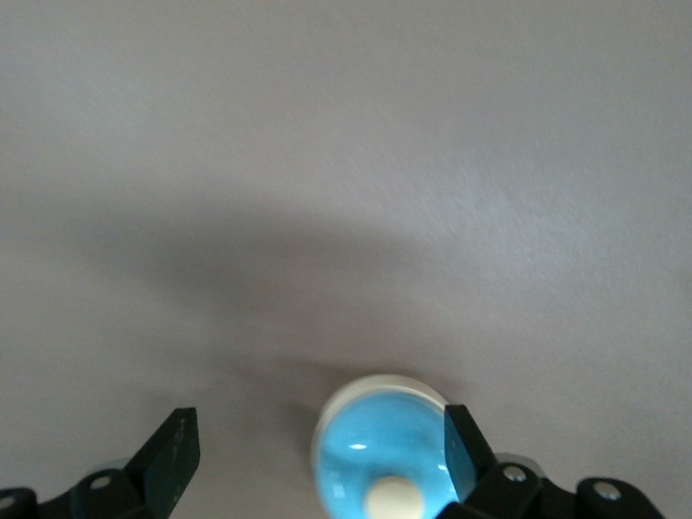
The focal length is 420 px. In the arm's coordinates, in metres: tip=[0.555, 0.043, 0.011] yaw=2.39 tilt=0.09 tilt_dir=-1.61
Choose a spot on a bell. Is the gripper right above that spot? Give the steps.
Bell: pixel (381, 454)
Going straight down, the gripper lands at: (321, 413)
Offset right in the picture ≈ 0.024 m
Offset up in the picture ≈ -0.009 m
Picture right, in the arm's axes = (cos(yaw), sin(yaw)) = (cos(2.39), sin(2.39)) = (-0.731, 0.683)
Picture up, in the arm's axes = (-sin(yaw), cos(yaw)) = (-0.683, -0.731)
Move = offset right * picture right + offset up * picture up = 0.024 * (-0.731, 0.683) + (-0.009) * (-0.683, -0.731) = (-0.011, 0.023) m
New position = tip + move = (0.555, 0.043) + (-0.011, 0.023) = (0.544, 0.066) m
Distance to move = sqrt((-0.011)^2 + 0.023^2) = 0.025 m
Lined up (within 0.02 m)? 0.025 >= 0.02, so no
